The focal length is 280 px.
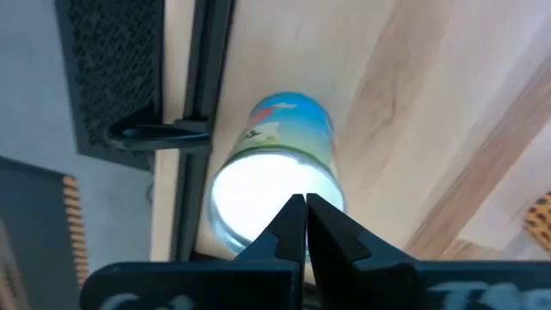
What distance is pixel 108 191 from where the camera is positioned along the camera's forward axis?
4.674 ft

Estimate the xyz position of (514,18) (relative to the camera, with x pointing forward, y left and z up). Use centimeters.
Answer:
(16.6, -14.2, 8.4)

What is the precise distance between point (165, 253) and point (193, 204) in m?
0.10

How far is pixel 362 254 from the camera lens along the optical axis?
61mm

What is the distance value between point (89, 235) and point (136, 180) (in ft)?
1.82

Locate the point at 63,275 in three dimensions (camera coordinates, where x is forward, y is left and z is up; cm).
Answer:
(175.8, 137.0, -74.6)

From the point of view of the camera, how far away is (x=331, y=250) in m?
0.07

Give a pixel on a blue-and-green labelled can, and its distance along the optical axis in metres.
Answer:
(292, 128), 0.142 metres

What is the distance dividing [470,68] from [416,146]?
6.2cm

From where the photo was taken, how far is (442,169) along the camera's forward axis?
21.6 centimetres

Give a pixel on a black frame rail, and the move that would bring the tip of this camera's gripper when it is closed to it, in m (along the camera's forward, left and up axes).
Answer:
(196, 128), offset (0.087, 0.068, 0.040)

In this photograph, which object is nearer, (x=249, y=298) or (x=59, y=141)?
(x=249, y=298)

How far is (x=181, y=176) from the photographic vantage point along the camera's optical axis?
22.2 cm

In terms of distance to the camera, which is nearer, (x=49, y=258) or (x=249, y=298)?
(x=249, y=298)

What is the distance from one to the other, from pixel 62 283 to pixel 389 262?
238.1 centimetres

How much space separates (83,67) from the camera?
0.50m

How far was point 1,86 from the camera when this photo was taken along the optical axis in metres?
1.21

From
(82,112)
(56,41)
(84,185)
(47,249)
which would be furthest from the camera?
(47,249)

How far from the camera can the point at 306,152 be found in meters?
0.12
